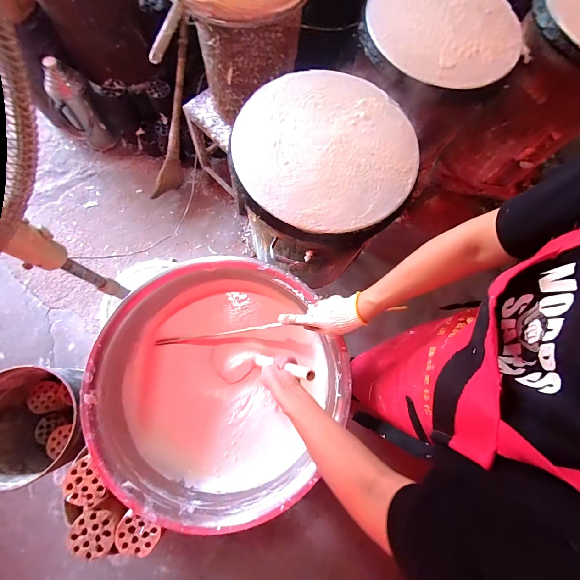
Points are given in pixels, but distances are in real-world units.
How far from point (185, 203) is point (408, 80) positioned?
111.9 centimetres

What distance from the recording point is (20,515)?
1160 millimetres

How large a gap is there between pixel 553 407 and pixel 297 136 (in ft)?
1.885

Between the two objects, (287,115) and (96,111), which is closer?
(287,115)

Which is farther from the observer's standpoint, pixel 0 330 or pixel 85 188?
pixel 85 188

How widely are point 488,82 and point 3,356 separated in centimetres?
196.9

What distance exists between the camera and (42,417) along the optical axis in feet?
3.387

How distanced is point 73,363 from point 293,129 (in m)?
1.363

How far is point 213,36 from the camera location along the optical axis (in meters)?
0.728

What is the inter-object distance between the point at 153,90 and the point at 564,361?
1591mm

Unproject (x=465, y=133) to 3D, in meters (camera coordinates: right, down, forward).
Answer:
(0.639, -0.571, 1.054)

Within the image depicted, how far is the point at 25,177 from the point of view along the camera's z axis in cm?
41.7

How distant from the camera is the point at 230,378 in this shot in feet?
2.313

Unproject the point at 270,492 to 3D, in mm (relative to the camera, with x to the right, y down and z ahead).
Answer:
(-39, 402, 575)

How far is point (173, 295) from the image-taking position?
25.76 inches

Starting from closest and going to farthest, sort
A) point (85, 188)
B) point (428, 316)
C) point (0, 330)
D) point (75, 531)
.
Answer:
point (75, 531)
point (428, 316)
point (0, 330)
point (85, 188)

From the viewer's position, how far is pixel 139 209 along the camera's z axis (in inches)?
55.90

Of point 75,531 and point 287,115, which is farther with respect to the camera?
point 75,531

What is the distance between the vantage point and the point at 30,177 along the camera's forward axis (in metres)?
0.421

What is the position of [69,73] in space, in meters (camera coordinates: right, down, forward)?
(-0.900, -0.885, 1.181)

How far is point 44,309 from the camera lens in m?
1.310

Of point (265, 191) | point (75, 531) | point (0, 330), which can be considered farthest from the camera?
point (0, 330)

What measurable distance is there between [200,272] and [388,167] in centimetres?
45.7
